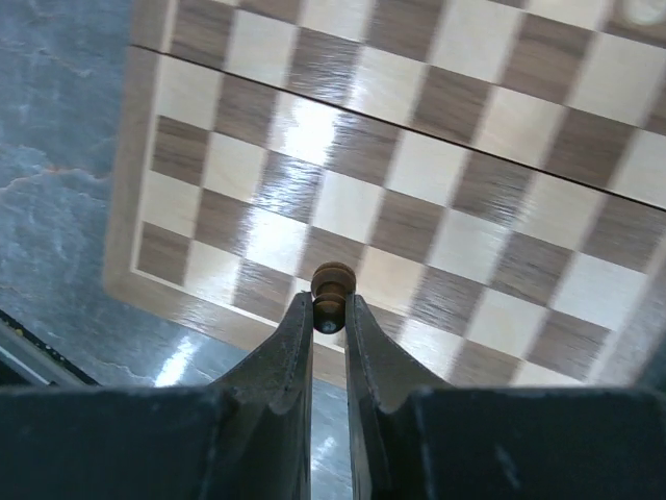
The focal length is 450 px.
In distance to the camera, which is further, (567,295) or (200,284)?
(200,284)

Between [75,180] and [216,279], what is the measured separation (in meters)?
0.119

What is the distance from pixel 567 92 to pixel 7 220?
1.122 ft

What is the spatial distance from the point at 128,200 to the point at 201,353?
110mm

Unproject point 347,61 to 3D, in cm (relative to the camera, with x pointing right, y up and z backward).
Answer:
(0.6, 8.5, -20.2)

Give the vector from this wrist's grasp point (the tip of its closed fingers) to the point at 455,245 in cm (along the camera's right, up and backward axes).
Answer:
(5.9, 2.0, -6.4)

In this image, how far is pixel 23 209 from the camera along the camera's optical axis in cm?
29.7

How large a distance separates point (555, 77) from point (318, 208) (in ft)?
0.389

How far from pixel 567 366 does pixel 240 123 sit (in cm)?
20.0

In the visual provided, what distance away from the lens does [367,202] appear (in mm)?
217

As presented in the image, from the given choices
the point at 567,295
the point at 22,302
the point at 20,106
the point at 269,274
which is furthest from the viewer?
the point at 22,302

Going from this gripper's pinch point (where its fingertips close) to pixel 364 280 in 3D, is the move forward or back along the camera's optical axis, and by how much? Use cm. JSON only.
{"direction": "forward", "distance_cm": 8.0}

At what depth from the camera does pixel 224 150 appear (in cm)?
22.7

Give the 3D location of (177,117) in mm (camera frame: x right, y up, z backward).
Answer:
(-79, 67, -228)

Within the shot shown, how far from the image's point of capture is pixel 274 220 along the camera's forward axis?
231mm

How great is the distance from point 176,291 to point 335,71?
14.8 cm

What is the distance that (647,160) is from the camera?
0.609 ft

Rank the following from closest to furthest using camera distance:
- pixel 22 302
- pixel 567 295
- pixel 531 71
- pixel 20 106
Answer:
pixel 531 71 < pixel 567 295 < pixel 20 106 < pixel 22 302

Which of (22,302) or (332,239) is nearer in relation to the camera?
(332,239)

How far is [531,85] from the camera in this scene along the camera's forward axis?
188 millimetres

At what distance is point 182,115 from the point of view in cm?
22.7

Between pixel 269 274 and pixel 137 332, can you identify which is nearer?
pixel 269 274

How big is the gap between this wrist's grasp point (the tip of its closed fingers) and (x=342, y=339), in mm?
98

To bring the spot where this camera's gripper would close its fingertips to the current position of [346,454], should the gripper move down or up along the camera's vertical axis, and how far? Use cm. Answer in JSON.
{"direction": "down", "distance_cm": 11.6}

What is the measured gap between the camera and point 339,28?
0.199 m

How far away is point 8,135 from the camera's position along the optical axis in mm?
284

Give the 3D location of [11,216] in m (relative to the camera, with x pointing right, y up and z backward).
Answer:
(-0.216, 0.023, -0.300)
